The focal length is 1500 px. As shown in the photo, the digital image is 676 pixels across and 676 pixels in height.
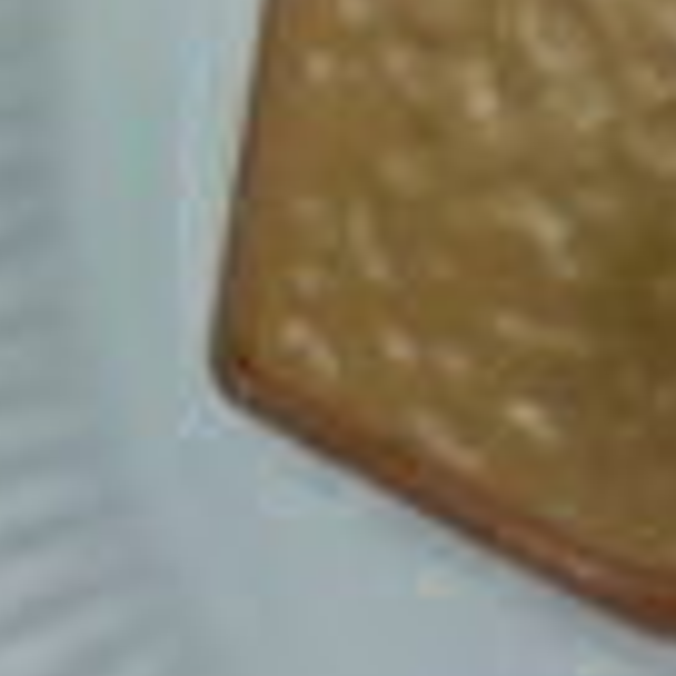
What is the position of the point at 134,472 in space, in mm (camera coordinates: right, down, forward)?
(-22, 14, 165)

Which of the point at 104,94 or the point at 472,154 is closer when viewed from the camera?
the point at 472,154

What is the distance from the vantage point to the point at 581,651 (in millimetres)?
138

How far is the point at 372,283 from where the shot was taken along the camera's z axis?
122 mm

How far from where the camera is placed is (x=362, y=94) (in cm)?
12.0

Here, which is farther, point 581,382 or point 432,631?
point 432,631

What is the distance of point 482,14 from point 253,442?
61mm

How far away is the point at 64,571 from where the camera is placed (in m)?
0.166

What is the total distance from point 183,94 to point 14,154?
0.021m

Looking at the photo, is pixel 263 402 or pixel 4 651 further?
pixel 4 651

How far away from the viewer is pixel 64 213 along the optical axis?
163 millimetres

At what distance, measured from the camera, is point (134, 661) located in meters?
0.164

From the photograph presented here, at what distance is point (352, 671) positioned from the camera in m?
0.154

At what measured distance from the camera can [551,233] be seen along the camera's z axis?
110mm

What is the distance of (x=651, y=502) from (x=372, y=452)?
0.026 meters

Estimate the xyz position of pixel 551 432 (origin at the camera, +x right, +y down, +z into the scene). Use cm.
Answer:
(1.6, 0.7, 11.5)

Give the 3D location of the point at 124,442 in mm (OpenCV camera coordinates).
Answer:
(-23, 11, 165)

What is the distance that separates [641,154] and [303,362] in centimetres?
3.8

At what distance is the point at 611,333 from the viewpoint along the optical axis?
0.357 ft
